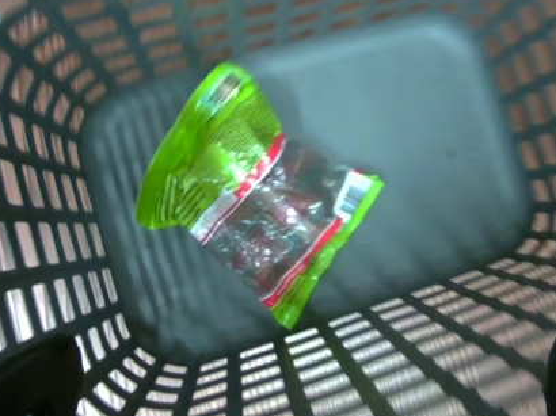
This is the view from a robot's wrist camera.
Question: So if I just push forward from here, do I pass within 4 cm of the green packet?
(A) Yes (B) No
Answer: B

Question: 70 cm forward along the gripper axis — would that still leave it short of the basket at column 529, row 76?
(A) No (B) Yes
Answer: A

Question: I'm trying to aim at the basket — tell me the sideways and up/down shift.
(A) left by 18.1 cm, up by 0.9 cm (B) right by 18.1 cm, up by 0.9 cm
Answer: B

